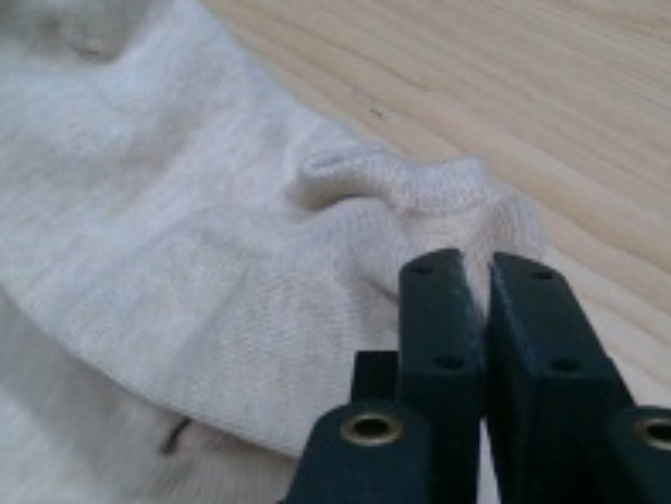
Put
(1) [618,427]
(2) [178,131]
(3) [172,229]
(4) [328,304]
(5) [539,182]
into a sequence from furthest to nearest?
(5) [539,182] > (2) [178,131] > (3) [172,229] > (4) [328,304] > (1) [618,427]

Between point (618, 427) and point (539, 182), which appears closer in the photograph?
point (618, 427)

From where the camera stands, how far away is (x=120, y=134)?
16.8 cm

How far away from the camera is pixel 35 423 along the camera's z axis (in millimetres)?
166

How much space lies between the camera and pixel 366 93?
0.247 m

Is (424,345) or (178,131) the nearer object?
(424,345)

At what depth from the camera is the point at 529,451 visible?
0.074 meters

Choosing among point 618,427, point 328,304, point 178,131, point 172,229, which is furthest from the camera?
point 178,131

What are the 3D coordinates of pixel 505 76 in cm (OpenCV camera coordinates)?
(5.8, -5.9, 25.0)

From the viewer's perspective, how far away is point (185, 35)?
179 mm

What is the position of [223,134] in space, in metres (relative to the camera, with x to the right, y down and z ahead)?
(-0.025, -0.026, 0.173)

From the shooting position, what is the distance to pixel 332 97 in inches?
9.67

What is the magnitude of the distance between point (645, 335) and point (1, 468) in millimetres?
150

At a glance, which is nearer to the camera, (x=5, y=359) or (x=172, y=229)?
(x=172, y=229)

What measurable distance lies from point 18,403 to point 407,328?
0.118 metres

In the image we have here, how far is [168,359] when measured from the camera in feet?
0.402

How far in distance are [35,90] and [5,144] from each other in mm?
15

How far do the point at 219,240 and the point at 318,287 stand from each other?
2.8cm

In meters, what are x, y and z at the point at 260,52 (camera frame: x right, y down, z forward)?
(-0.025, -0.069, 0.265)

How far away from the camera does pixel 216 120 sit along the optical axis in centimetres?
17.4

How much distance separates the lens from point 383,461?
0.219 ft

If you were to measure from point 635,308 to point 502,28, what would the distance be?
132 millimetres

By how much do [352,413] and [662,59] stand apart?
0.229 meters
